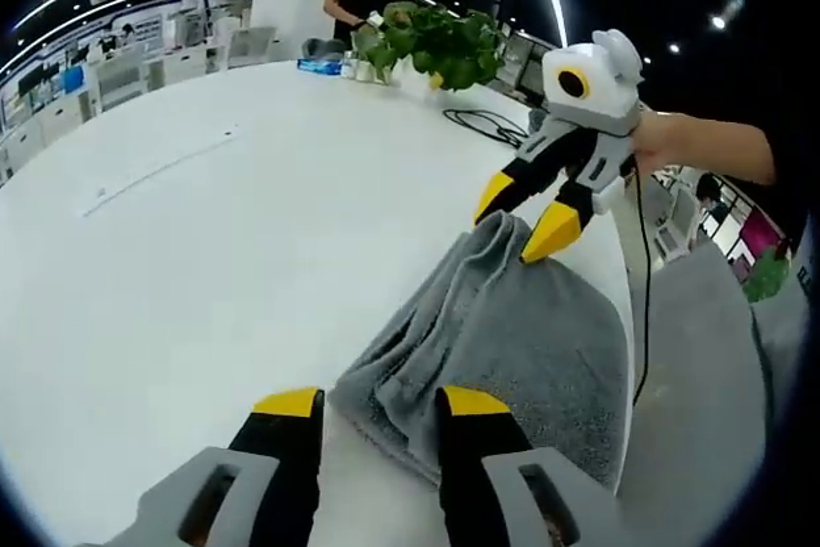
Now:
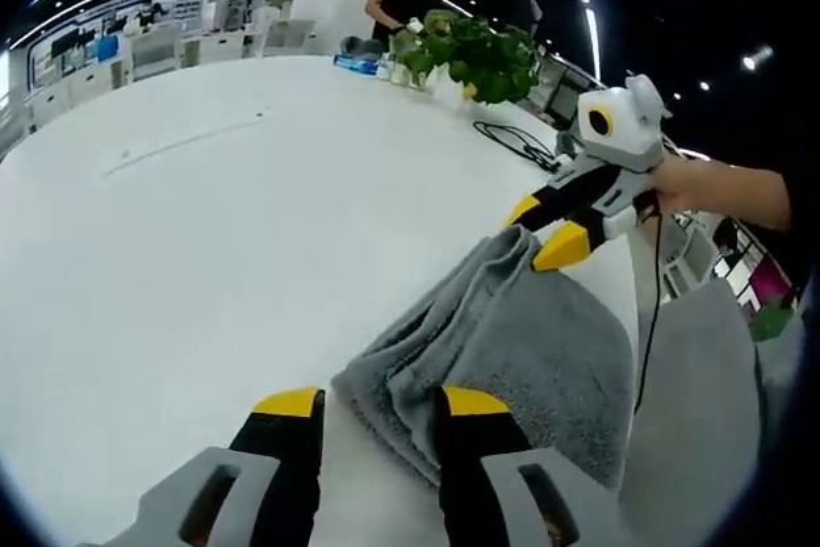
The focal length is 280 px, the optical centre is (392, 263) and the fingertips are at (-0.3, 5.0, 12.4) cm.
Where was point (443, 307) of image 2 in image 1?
[426, 313]
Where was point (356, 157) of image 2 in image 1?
[328, 164]
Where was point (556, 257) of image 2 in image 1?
[547, 245]
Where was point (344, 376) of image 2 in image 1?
[335, 393]
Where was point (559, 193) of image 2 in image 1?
[532, 166]
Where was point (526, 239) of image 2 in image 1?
[508, 225]
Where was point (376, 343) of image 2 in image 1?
[362, 358]
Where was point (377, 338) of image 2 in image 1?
[363, 353]
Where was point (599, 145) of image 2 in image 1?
[574, 108]
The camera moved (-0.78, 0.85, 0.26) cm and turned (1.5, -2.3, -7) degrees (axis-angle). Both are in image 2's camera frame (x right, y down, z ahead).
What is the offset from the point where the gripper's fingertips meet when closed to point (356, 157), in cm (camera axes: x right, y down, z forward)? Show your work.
Match in image 1: (328, 164)
Lens distortion: too large to triangulate
Depth by eye ≈ 30.7 cm
Right of the camera ≈ -4.2 cm
Down from the camera ≈ -12.4 cm
Offset = (right, down, depth) - fingertips = (-4.2, -12.4, 30.7) - (-0.3, 5.0, 12.4) = (-3.9, -17.4, 18.3) cm
Between the fingers? no
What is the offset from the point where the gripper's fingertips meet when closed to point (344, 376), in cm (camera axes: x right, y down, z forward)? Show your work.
Match in image 1: (335, 393)
Lens distortion: too large to triangulate
Depth by eye ≈ 13.8 cm
Right of the camera ≈ -2.5 cm
Down from the camera ≈ 6.0 cm
Offset = (right, down, depth) - fingertips = (-2.5, 6.0, 13.8) - (-0.3, 5.0, 12.4) = (-2.2, 1.0, 1.4) cm
Between the fingers? maybe
